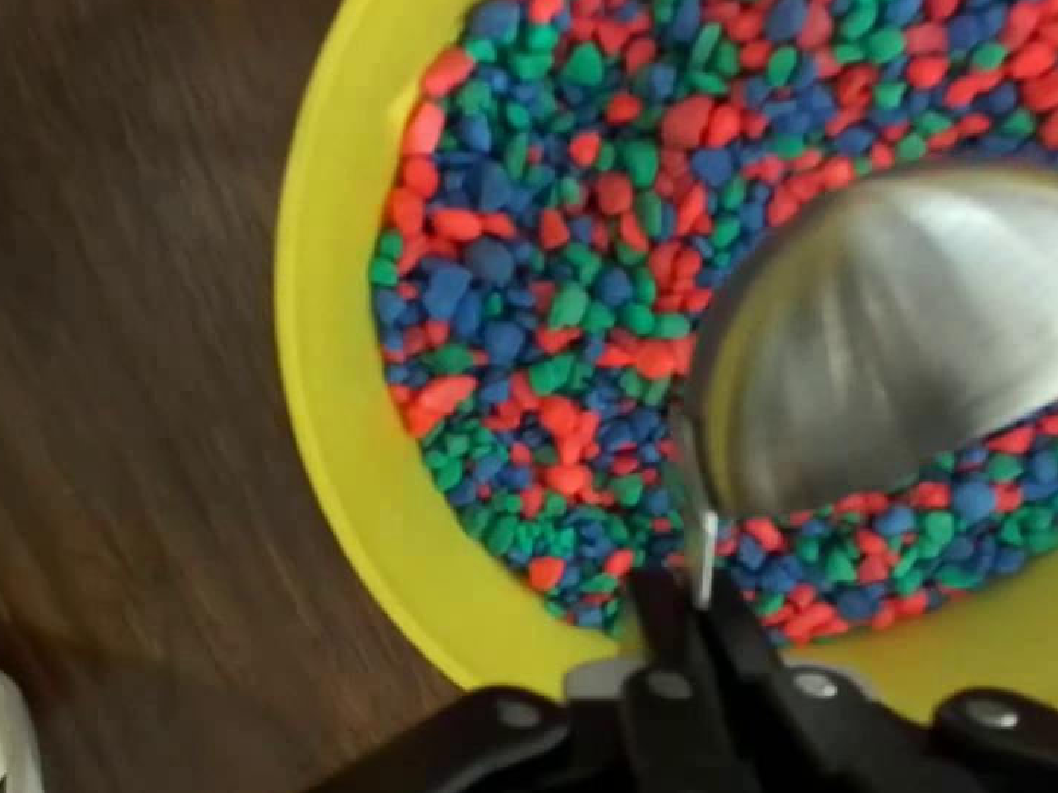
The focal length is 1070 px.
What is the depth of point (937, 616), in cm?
21.6
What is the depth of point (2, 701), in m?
0.24
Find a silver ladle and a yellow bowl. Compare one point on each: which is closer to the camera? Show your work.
Silver ladle: pixel (964, 283), depth ≈ 12.6 cm
Yellow bowl: pixel (1055, 632), depth ≈ 20.2 cm
Compare the depths: 12.6 < 20.2
Answer: silver ladle
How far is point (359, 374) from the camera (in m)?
0.19
